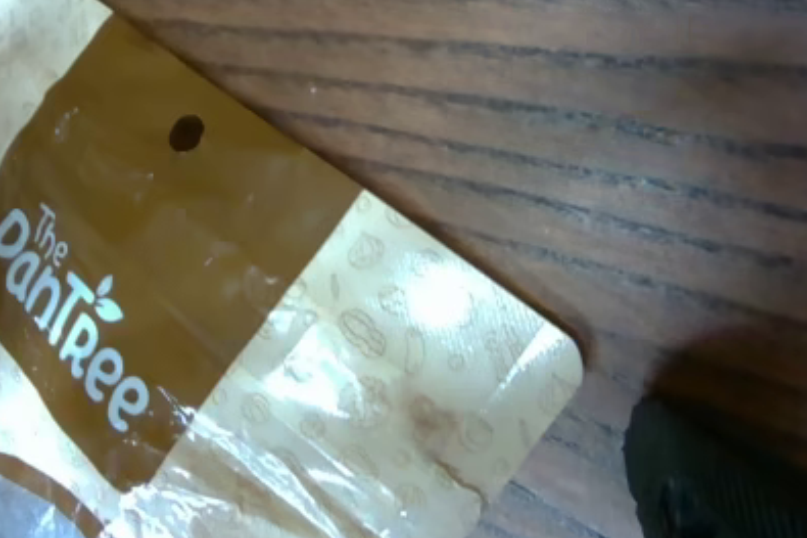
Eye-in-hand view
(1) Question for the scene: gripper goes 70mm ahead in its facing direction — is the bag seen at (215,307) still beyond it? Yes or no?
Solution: No
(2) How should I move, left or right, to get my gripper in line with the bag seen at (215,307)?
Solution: From what I can see, left.
